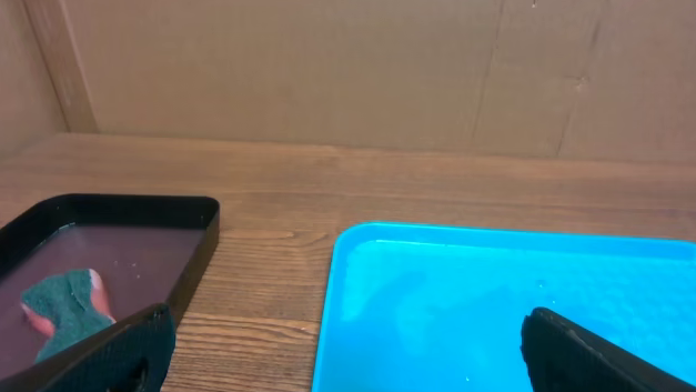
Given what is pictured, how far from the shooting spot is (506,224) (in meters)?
0.430

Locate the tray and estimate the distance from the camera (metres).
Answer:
[125, 212], 0.388 metres

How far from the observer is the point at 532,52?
53.8 centimetres

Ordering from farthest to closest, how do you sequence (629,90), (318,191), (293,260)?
(629,90)
(318,191)
(293,260)

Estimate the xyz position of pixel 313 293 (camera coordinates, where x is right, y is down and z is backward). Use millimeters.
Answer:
(-31, 89, -328)

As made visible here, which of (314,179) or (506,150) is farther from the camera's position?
(506,150)

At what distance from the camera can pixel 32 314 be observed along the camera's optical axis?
10.68 inches

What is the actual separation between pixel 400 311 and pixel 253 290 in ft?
0.436

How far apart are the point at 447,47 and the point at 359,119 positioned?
17.7 cm

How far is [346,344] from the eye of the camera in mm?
278

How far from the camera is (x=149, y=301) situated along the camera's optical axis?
1.012 feet

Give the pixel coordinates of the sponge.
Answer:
[66, 309]

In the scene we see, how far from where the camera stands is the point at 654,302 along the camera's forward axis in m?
0.325

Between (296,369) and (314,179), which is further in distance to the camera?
(314,179)

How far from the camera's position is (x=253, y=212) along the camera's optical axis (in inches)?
17.30

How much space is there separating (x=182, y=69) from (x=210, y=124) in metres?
0.099

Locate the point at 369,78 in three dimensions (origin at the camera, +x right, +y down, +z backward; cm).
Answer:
(3.4, -18.8, -57.6)

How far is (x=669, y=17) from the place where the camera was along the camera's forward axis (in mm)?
502

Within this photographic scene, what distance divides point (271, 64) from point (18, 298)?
43.2cm
